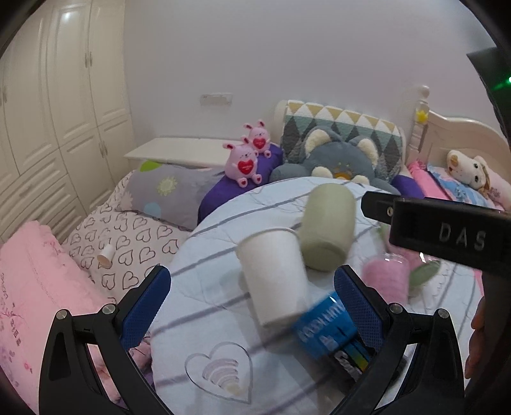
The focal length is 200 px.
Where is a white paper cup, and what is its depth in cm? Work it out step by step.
Location: (268, 255)
Edge pixels: (247, 284), (305, 269)
Apparent span = √((305 - 247)² + (284 - 269)²) = 60 px
True span ≈ 5.7 cm
Distance = focal length × true span / apparent span = 200 × 5.7 / 60 = 19.0 cm
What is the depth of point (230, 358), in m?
0.15
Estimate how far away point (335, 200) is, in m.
0.24
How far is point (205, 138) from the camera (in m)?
1.35
